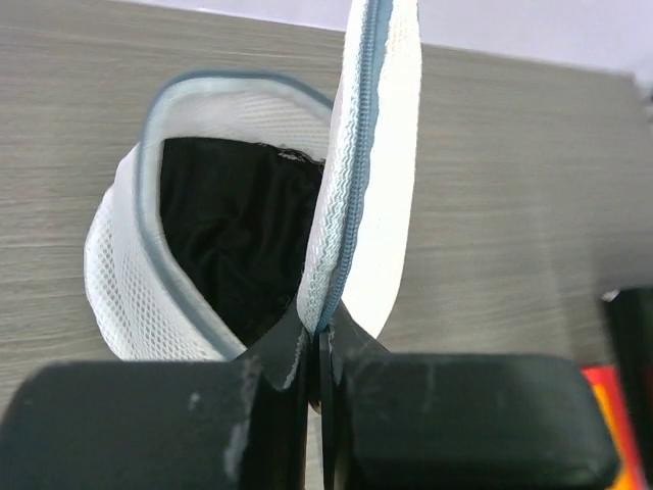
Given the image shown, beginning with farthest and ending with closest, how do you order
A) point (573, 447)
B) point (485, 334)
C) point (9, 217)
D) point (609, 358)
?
point (609, 358) → point (485, 334) → point (9, 217) → point (573, 447)

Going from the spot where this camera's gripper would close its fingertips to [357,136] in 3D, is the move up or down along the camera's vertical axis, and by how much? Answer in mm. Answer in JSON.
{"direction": "up", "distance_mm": 46}

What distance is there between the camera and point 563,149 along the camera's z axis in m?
0.465

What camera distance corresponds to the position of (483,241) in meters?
0.389

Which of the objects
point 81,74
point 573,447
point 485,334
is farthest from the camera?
point 485,334

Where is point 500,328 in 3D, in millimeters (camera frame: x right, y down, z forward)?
(160, 75, 368)

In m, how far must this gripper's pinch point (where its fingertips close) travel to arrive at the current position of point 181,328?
0.096

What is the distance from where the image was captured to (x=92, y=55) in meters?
0.313

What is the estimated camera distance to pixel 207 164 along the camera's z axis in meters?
0.290

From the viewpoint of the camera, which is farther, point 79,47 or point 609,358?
point 609,358

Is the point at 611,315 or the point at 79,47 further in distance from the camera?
the point at 611,315

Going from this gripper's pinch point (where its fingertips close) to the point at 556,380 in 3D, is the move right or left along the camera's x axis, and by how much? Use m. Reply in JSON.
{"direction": "right", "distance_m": 0.023}

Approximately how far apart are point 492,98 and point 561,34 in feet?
0.386

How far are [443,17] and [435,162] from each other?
0.507 feet

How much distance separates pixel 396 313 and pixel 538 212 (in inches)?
8.23

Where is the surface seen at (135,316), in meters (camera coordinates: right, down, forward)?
(-0.105, 0.038, 0.217)

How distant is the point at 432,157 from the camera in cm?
39.7

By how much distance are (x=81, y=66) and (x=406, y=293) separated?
1.044 feet

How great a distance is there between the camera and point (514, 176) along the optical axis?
0.428 metres

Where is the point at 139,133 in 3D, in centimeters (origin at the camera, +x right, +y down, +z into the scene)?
(-14.6, -8.8, 30.9)

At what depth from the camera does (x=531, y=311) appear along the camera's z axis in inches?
15.13

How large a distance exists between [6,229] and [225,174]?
148 millimetres

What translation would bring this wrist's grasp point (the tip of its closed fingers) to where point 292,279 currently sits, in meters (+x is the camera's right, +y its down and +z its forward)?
(-0.023, 0.006, 0.150)

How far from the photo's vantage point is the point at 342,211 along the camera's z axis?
103 millimetres

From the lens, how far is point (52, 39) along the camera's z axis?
30.6 centimetres

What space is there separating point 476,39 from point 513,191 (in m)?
0.179

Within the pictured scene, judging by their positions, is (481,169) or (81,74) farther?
(481,169)
